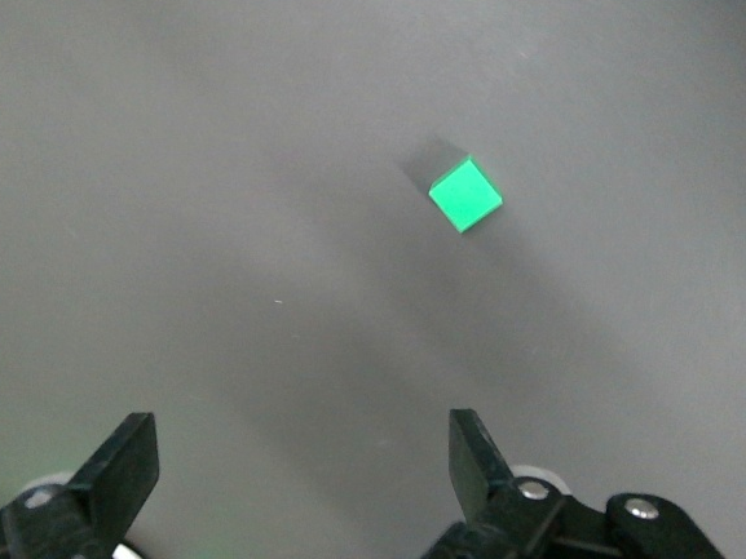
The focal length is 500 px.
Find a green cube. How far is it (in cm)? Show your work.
Pixel: (466, 196)
Edges: (447, 172), (482, 217)
Size in pixels = √((482 - 447)² + (217 - 172)²) = 57 px
Actual size ≈ 3.9 cm
Distance = focal length × actual size / size in pixels = 500 × 3.9 / 57 = 34.2 cm
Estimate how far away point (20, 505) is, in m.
0.103
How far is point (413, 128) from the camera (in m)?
0.357
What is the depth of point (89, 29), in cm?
39.0
